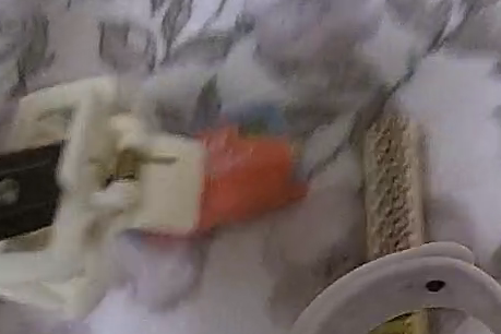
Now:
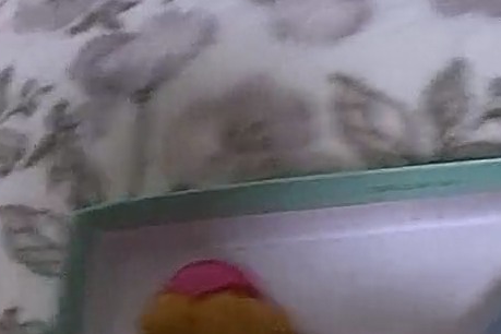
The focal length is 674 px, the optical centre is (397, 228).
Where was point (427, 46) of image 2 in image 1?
out of view
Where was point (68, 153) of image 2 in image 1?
out of view
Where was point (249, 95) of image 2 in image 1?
out of view
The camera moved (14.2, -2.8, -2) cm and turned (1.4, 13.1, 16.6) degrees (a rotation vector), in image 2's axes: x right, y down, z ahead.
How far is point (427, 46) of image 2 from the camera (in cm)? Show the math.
Same point in image 1: out of view, so can't triangulate
Depth: about 25.4 cm
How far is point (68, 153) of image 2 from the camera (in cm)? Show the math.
Same point in image 1: out of view, so can't triangulate
Depth: about 25.8 cm
